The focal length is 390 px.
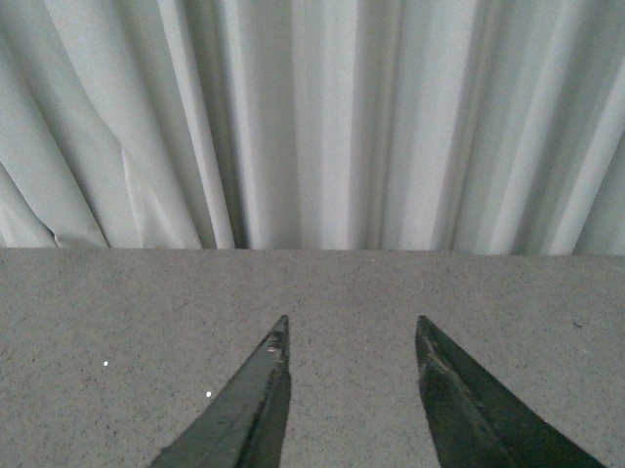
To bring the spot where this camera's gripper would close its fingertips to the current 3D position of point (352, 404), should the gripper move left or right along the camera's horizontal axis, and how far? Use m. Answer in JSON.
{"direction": "right", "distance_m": 0.031}

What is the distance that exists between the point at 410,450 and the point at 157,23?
54.6 centimetres

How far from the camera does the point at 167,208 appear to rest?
591mm

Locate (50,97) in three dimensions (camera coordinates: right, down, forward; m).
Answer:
(-0.359, -0.194, 0.526)

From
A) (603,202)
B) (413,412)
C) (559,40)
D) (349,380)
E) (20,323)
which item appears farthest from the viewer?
(603,202)

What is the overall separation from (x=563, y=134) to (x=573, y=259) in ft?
0.631

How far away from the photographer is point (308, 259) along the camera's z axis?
1.988ft

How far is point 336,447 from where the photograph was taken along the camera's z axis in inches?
13.79

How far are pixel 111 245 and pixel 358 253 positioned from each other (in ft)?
1.365

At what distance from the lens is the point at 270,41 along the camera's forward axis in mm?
489

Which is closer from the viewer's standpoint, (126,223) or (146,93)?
(146,93)

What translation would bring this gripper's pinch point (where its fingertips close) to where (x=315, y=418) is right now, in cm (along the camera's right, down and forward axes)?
(-0.5, 15.2, 27.4)

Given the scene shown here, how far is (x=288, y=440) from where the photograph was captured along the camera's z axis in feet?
1.168

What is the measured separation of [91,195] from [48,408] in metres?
0.337

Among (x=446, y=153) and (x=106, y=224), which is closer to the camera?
(x=446, y=153)

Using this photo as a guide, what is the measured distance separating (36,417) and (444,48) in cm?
60.8

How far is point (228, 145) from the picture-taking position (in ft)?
1.942

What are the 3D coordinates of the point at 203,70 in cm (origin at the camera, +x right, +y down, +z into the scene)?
(-14.5, -22.4, 51.5)

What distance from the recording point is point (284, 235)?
0.662 meters

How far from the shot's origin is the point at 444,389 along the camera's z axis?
80 millimetres

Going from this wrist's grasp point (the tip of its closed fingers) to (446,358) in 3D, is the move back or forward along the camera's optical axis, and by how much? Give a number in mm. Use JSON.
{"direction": "back", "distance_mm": 20}

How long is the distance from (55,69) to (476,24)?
0.536 metres

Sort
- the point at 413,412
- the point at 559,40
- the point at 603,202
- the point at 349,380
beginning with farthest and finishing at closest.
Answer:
the point at 603,202
the point at 559,40
the point at 349,380
the point at 413,412

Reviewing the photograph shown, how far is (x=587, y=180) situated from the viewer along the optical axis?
549 mm

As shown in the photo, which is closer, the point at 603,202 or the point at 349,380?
the point at 349,380

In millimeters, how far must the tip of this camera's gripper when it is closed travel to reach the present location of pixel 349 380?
338

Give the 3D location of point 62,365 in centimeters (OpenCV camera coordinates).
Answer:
(-28.2, 14.3, 43.3)
